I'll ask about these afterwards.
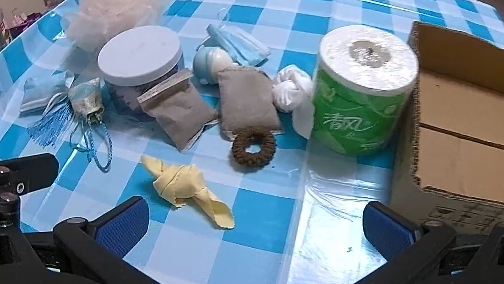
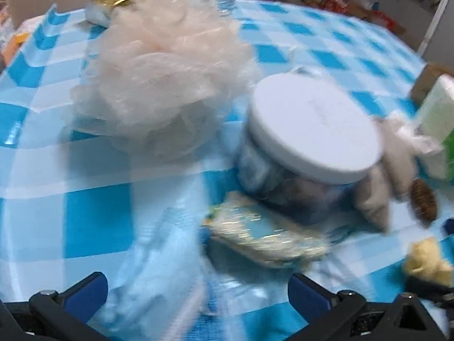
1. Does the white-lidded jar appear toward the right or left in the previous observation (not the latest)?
left
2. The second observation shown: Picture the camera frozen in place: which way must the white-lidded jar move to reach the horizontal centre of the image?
left
